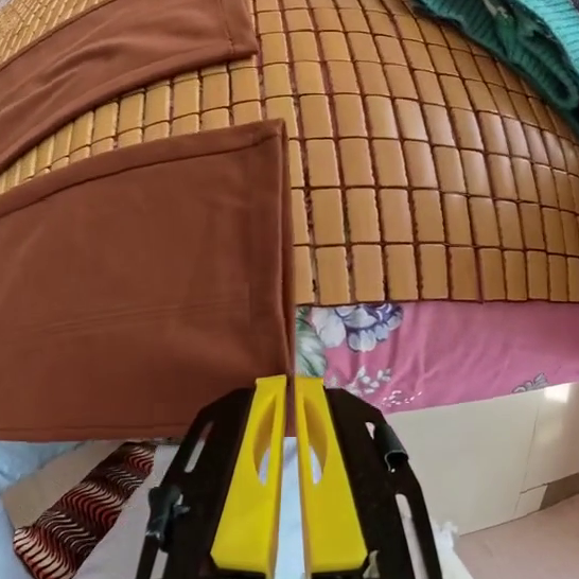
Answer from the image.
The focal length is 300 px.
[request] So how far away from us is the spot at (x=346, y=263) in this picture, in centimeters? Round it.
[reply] Close to 18 cm.
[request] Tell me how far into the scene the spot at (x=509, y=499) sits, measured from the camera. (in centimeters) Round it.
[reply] The spot at (x=509, y=499) sits about 65 cm away.
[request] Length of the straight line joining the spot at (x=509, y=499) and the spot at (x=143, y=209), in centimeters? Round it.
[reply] Straight line: 120 cm.
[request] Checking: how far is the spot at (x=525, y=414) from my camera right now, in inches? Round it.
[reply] It's about 25 in away.
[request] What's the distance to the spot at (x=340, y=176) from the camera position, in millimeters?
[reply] I'd estimate 189 mm.
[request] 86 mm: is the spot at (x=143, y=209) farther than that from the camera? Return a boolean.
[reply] true
